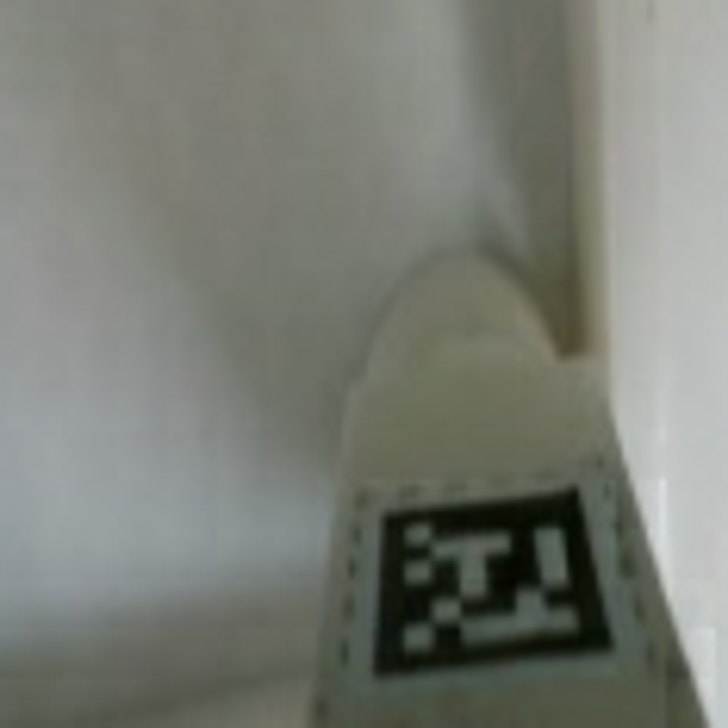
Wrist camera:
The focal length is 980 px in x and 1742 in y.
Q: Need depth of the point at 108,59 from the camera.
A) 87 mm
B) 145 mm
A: B) 145 mm
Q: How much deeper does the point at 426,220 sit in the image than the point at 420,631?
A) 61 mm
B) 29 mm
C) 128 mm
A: A) 61 mm
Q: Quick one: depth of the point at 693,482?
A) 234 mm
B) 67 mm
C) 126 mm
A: C) 126 mm
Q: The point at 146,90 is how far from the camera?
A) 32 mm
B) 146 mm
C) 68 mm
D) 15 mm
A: B) 146 mm
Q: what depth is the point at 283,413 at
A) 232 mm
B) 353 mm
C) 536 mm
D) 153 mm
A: D) 153 mm
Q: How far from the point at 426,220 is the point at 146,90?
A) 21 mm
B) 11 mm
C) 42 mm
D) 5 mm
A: C) 42 mm
